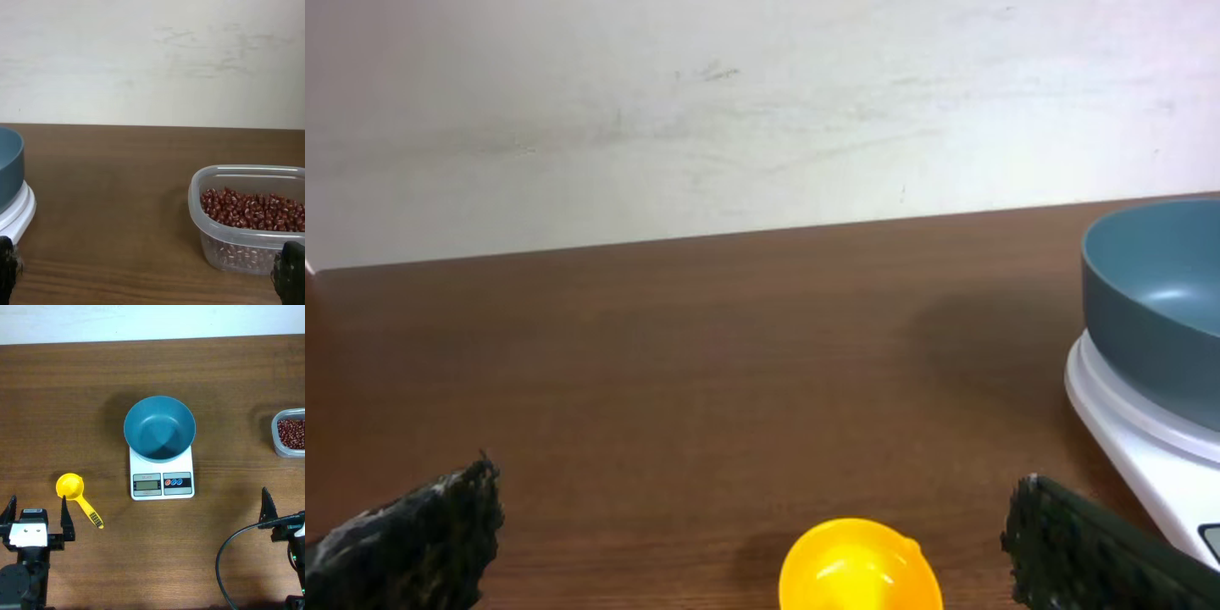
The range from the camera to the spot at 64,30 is 554 millimetres.
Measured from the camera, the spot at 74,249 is 319 millimetres away.
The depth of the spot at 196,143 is 557 millimetres.
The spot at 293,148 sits 536 millimetres from the camera.
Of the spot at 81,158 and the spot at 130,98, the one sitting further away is the spot at 130,98.
